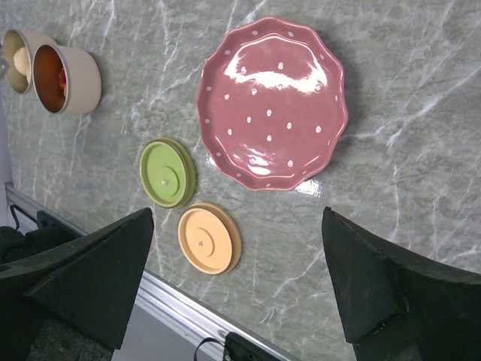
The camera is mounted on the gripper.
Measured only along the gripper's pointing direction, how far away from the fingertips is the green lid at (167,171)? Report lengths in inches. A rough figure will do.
9 in.
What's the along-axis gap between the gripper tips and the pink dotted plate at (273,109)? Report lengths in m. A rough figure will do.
Roughly 0.21 m ahead of the tips.
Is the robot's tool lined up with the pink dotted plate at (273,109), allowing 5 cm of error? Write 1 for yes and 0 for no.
0
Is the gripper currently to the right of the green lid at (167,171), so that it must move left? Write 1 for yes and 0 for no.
1
